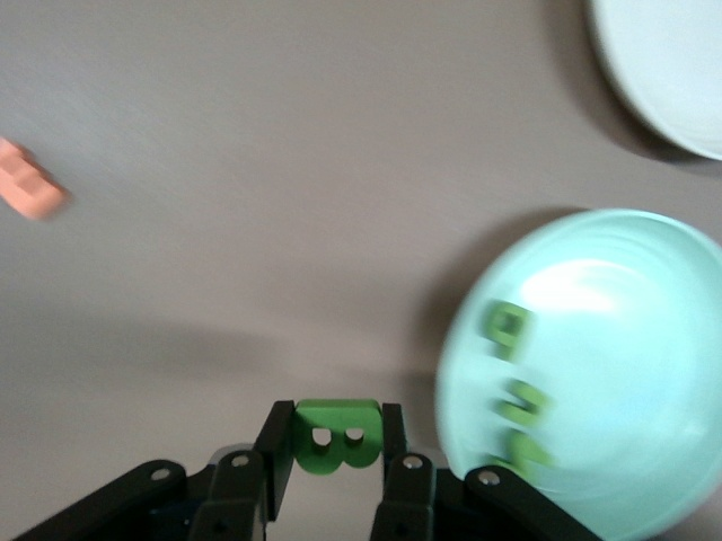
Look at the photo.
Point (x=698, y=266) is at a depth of 25.2cm.
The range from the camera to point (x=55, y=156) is 20.8cm.
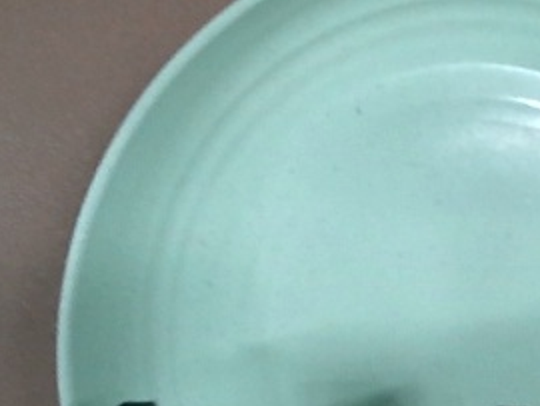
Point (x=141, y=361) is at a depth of 19.6cm.
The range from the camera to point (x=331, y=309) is 20.0cm.
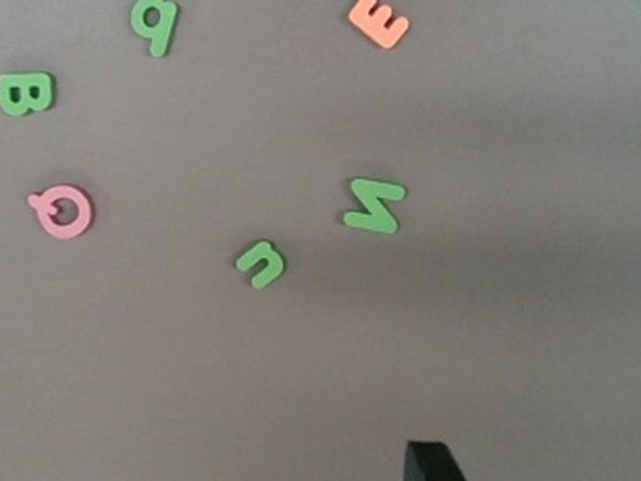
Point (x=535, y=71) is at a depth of 48.1cm.
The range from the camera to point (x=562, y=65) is 48.2cm.
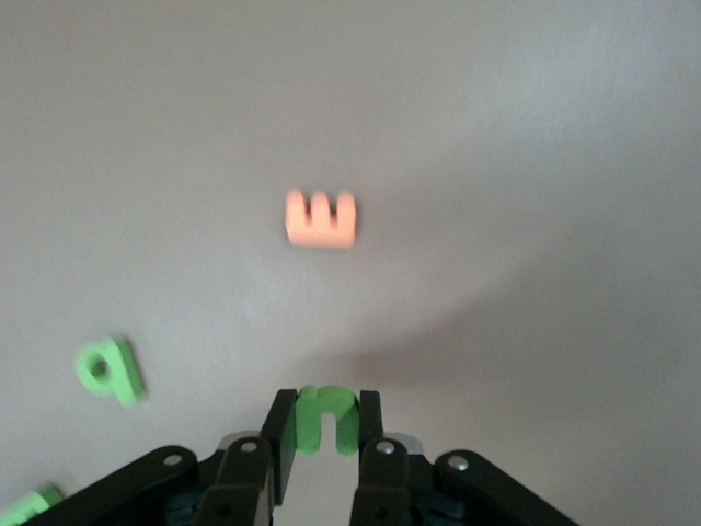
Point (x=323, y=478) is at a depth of 20.3cm.
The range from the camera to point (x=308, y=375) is 20.2cm.
